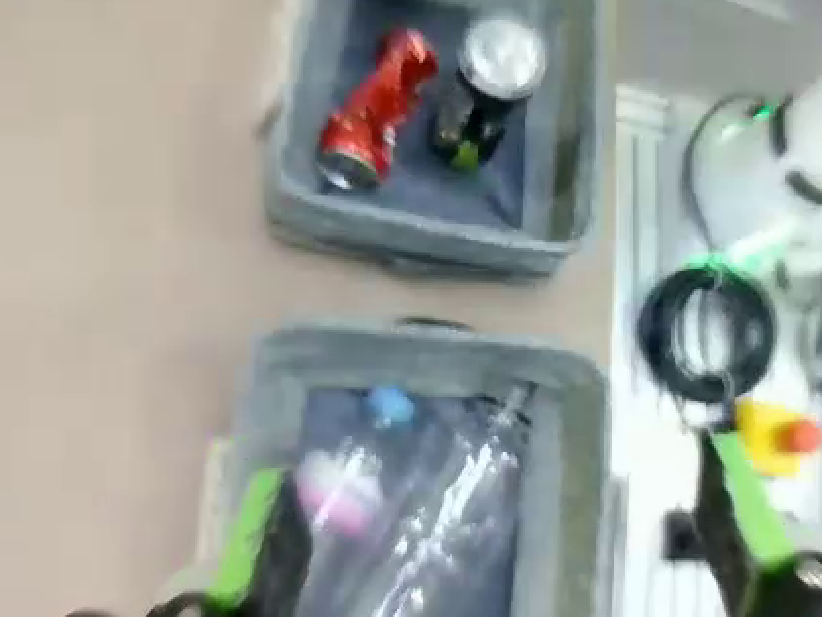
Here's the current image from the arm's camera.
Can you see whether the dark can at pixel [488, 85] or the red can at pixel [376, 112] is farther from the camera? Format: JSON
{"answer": "red can"}
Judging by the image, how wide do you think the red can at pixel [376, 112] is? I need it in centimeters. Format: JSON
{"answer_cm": 4.6}
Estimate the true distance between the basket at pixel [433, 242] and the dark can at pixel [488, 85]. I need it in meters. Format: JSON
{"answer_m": 0.110}
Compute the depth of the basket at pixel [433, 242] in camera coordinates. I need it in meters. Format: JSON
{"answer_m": 0.476}
